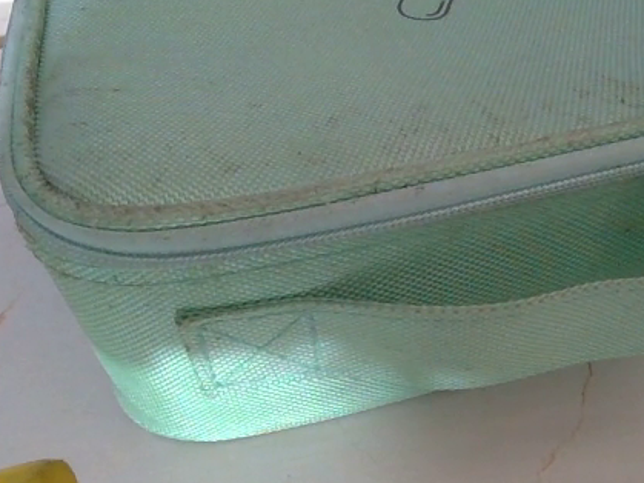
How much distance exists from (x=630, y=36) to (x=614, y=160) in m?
0.053

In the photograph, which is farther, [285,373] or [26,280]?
[26,280]

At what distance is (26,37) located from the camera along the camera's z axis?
0.175 meters

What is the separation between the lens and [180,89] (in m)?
0.150

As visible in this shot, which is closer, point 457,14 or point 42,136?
point 42,136

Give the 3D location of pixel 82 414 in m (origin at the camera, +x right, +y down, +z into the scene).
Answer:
(-0.074, 0.054, 0.192)

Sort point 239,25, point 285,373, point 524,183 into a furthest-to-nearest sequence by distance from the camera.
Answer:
point 239,25 → point 285,373 → point 524,183

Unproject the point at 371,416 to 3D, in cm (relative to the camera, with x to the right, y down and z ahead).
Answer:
(1.5, 5.3, 18.2)

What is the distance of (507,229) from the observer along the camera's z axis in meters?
0.135

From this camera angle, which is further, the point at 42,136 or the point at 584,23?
the point at 584,23

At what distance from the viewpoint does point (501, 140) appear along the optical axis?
129 mm

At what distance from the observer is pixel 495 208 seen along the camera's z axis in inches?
5.07

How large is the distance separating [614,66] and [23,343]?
0.204 meters

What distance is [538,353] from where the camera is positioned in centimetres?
14.5

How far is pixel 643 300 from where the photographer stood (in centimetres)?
13.9

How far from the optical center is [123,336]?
0.139 m

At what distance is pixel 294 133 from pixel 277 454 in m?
0.096

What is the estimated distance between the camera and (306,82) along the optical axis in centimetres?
15.0

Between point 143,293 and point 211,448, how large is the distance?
0.235 ft

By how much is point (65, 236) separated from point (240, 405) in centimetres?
6.7

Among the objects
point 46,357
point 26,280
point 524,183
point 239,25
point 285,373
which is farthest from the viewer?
point 26,280

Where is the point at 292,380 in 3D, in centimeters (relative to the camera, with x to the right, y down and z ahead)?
(-0.7, 3.6, 15.7)

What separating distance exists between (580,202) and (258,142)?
0.074 metres
